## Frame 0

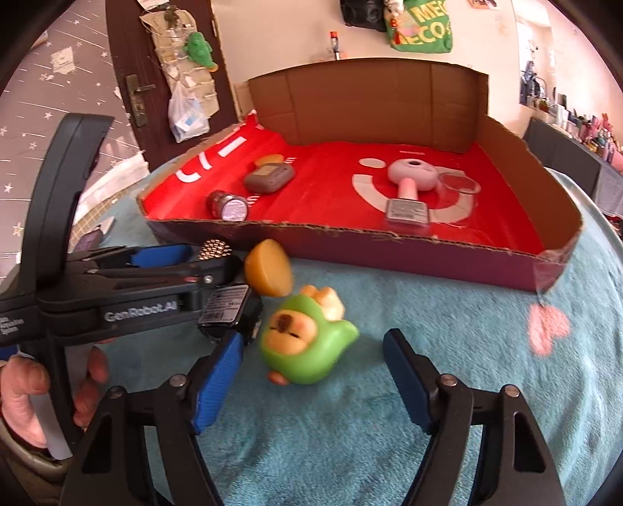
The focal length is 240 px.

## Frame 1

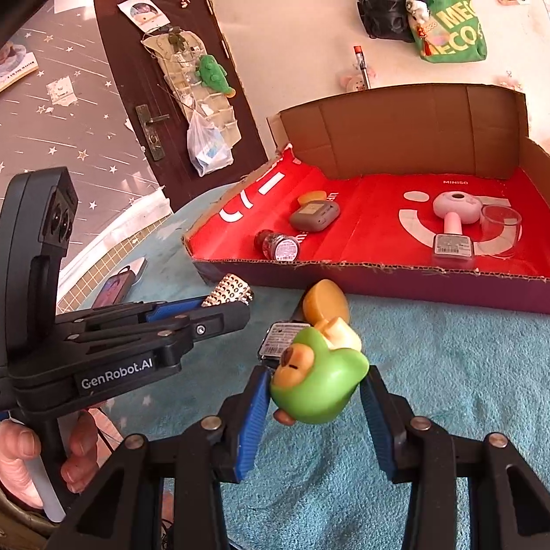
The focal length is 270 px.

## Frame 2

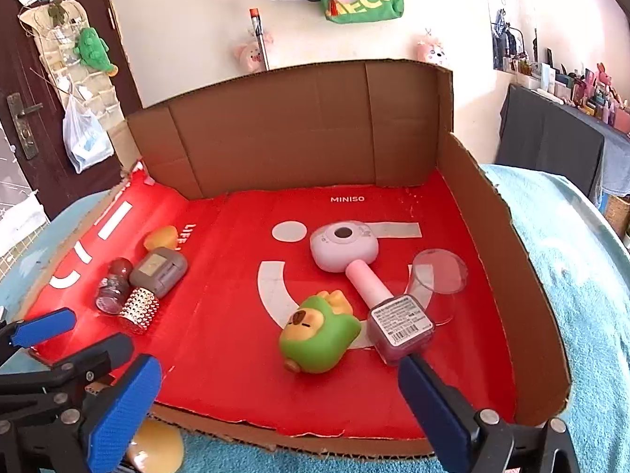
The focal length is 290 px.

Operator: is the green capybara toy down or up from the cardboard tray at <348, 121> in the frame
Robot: down
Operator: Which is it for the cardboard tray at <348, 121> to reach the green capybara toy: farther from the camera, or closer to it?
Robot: closer
